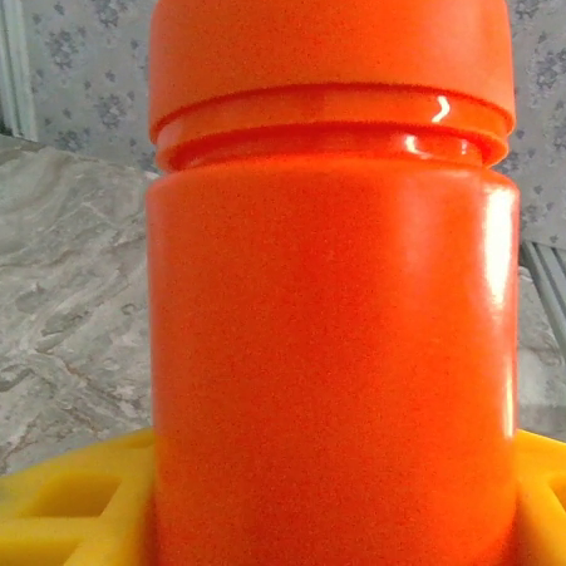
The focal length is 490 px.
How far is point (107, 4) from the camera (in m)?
0.571
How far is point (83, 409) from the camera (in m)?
0.350
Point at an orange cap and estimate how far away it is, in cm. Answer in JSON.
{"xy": [264, 45], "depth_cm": 5.0}
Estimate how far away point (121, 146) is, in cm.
67.7
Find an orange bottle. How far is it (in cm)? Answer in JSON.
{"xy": [334, 220], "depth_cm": 4.9}
